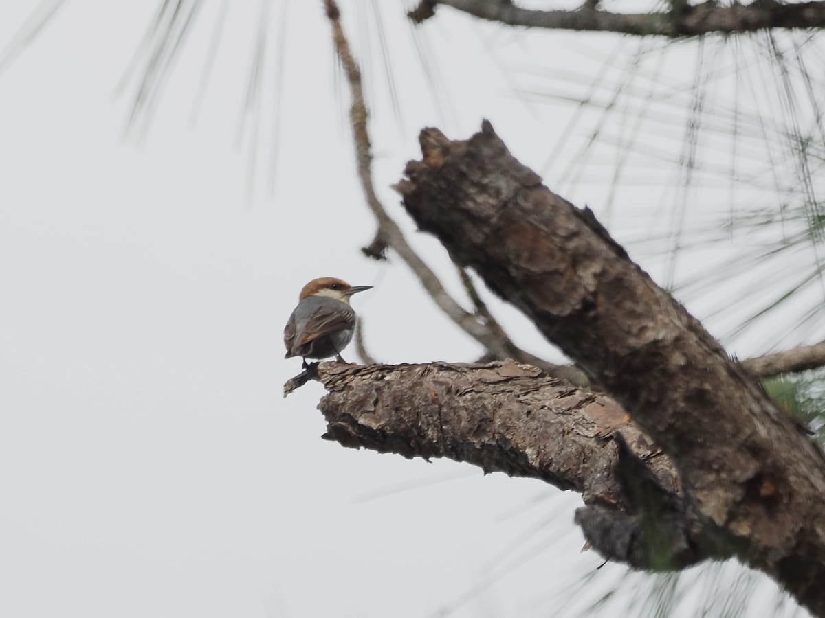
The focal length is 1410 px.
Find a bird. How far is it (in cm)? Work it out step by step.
Location: (322, 320)
Opposite edges: (304, 365), (343, 281)
Apparent size = sqrt((343 - 304)^2 + (365 - 281)^2) = 93 px
Actual size ≈ 8.7 cm
Distance from the camera = focal length * actual size / apparent size = 1410 * 8.7 / 93 = 131.9 cm
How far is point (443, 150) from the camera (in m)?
0.585
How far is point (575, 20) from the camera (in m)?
0.692
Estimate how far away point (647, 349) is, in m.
0.590
